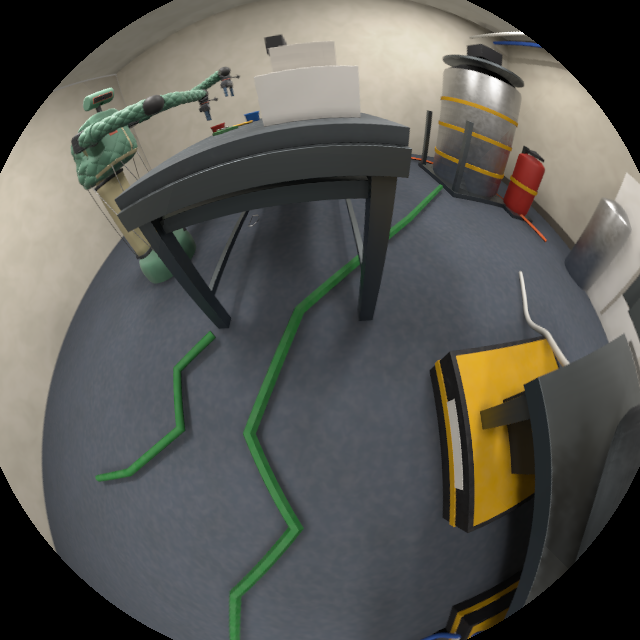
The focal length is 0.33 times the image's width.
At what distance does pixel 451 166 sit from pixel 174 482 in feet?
11.676

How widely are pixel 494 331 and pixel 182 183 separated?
1.501 m

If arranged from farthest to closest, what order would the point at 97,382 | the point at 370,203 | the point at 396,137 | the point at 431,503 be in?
the point at 97,382
the point at 431,503
the point at 370,203
the point at 396,137

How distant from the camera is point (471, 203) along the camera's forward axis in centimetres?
169.1

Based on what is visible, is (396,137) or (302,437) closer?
(396,137)

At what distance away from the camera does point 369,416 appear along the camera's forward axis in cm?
79.5

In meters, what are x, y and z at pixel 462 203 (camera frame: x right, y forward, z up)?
(1.532, 1.677, 1.253)

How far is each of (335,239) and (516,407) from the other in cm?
137.1

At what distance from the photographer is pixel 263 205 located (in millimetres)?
544

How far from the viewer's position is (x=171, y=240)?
610 mm

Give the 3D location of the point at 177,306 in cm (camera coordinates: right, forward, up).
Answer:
(-97.1, 122.0, 9.2)

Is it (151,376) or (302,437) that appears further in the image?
(151,376)

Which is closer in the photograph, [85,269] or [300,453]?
[300,453]

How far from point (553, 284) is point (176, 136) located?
18.483 ft

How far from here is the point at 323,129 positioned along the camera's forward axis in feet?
1.079

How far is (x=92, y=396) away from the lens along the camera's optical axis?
2.879 ft

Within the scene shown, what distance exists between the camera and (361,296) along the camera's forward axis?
2.898 feet

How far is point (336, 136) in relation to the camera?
0.343 metres

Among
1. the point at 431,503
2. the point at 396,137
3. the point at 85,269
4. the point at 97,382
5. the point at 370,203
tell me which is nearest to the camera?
the point at 396,137

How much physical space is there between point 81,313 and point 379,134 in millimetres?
3303

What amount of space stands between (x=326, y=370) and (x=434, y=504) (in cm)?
79.0

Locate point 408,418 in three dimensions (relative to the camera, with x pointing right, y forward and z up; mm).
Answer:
(370, 769, -412)

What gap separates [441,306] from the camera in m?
1.038
